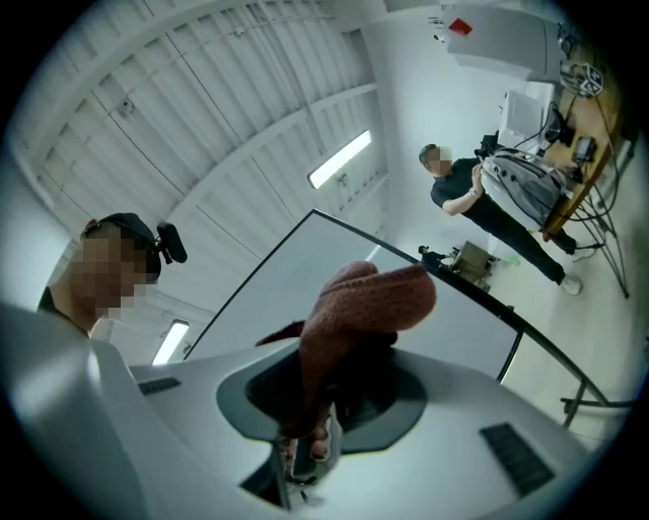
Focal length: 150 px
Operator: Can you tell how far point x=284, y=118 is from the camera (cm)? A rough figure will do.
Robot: Depth: 124 cm.
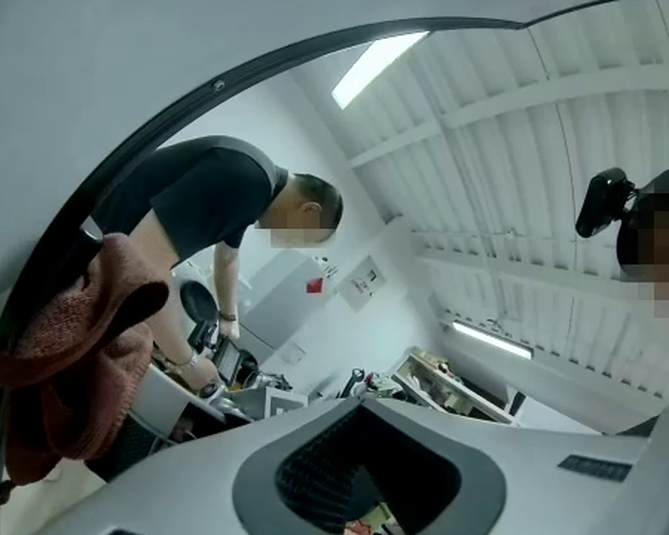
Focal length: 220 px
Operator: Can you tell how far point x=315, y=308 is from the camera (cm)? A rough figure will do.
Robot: Depth: 220 cm.
